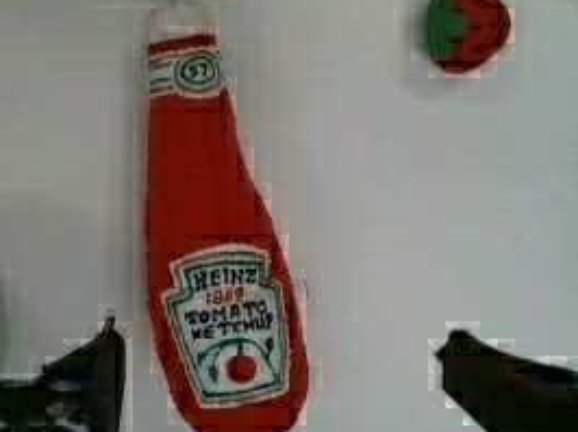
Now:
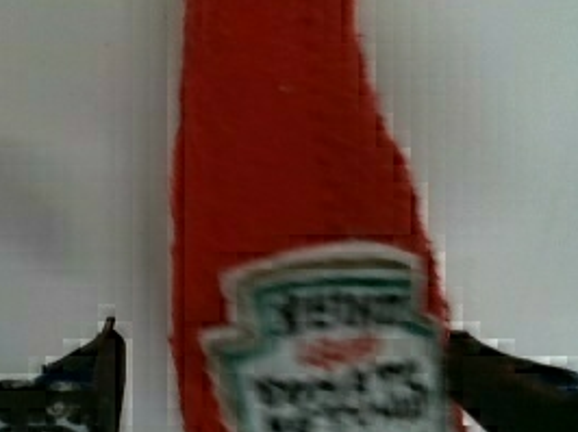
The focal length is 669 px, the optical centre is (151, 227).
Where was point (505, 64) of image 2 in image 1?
[362, 109]
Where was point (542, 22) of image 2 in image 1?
[383, 84]
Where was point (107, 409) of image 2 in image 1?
on the gripper
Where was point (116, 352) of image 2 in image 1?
on the gripper
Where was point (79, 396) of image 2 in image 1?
on the gripper
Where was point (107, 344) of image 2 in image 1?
on the gripper
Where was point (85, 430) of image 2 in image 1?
on the gripper
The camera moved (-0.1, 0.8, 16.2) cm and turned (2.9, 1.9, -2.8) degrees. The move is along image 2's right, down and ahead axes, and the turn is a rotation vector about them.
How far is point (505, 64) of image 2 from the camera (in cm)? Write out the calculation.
Match in image 1: (362, 109)
Lens distortion: small
With the camera's turn undone = (362, 109) rotated by (-2.9, -1.9, 2.8) degrees = (341, 154)
Disparity in x = 341 - 505 = -164 px
Pixels from centre = 341 - 151 = 190 px
Depth = (focal length * move right - pixels from centre * move ahead) / disparity = (669 * (-0.1) - 190 * 16.2) / (-164) = (-66.9 - 3078) / (-164) = -3144.9 / (-164) = 19.2 cm
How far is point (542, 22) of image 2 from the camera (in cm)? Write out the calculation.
Match in image 1: (383, 84)
Lens distortion: small
With the camera's turn undone = (383, 84) rotated by (-2.9, -1.9, 2.8) degrees = (362, 131)
Disparity in x = 362 - 542 = -180 px
Pixels from centre = 362 - 151 = 211 px
Depth = (focal length * move right - pixels from centre * move ahead) / disparity = (669 * (-0.1) - 211 * 16.2) / (-180) = (-66.9 - 3418.2) / (-180) = -3485.1 / (-180) = 19.4 cm
